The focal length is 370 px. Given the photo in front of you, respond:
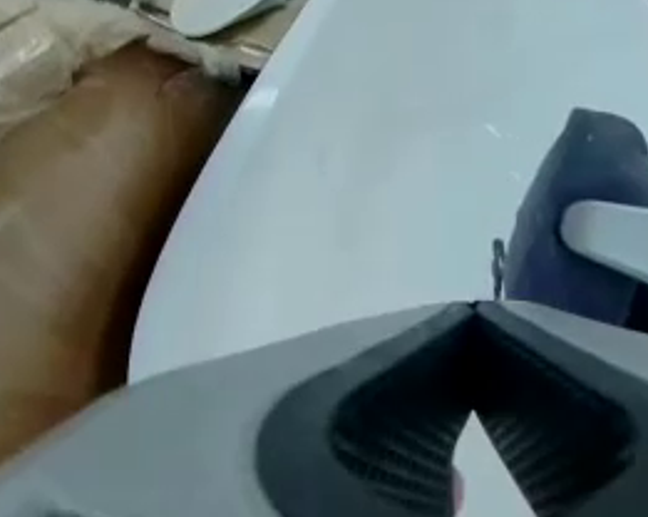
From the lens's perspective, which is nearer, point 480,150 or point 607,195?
point 607,195

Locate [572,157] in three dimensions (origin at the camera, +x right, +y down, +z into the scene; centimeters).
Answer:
(11.4, -4.2, 14.5)

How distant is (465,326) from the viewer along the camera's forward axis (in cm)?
10.1

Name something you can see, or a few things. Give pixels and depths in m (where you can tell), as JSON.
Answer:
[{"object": "cloth", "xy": [592, 160], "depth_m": 0.140}, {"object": "tub", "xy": [430, 68]}]

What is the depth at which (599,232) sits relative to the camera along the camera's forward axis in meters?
0.128

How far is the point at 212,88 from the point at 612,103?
0.765m

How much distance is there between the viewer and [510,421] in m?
0.098

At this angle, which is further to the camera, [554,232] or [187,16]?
[187,16]

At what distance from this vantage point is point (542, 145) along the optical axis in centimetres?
76.4

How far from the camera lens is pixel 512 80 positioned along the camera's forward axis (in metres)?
0.788

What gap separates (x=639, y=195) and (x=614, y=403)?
128 millimetres

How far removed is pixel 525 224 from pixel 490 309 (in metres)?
0.083

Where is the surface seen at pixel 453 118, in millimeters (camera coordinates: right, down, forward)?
(319, -354, 883)

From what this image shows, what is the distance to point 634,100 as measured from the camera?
1.734ft

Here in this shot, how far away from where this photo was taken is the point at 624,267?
12.1 centimetres

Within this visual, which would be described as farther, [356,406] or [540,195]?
[540,195]

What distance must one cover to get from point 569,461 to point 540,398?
0.66 inches

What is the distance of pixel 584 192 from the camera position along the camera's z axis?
0.139 m
